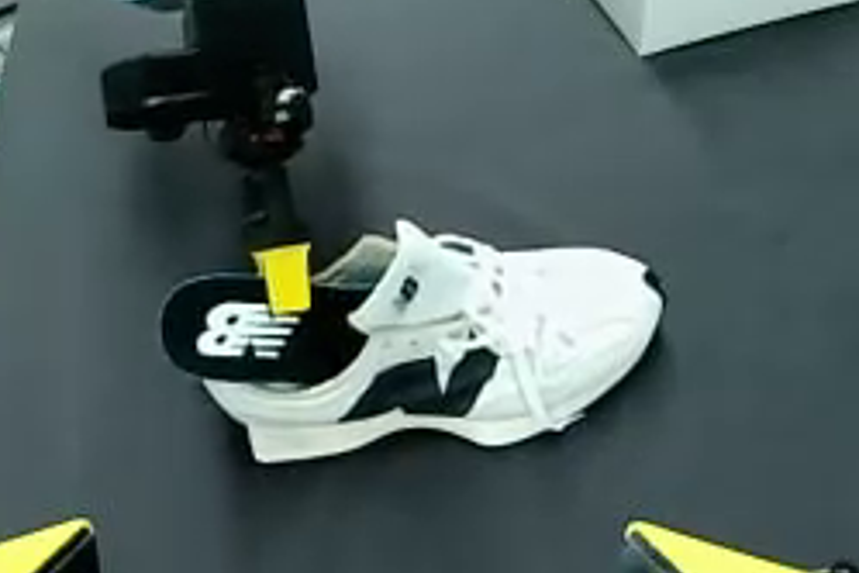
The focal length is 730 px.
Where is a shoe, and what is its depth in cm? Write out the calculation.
Location: (453, 336)
Endpoints: (172, 353), (657, 320)
Apparent span = √((657 − 172)² + (353 − 320)²) = 486 px
True span ≈ 29.4 cm
Distance = focal length × true span / apparent span = 730 × 29.4 / 486 = 44.2 cm
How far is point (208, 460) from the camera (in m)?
0.48
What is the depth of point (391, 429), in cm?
44.6
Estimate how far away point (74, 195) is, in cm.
66.4
